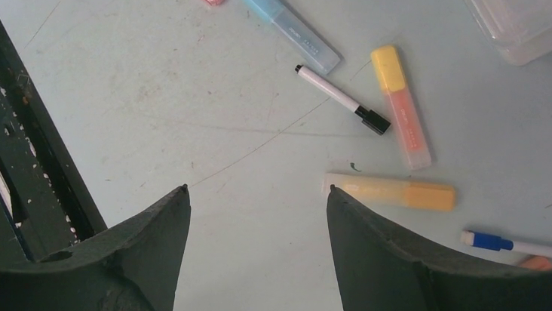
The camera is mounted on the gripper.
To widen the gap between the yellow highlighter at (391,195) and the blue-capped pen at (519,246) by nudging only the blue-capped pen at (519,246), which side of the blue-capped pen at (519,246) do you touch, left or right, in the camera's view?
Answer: left
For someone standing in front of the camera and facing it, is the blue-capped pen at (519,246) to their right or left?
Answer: left
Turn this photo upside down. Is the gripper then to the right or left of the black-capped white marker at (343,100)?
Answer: right
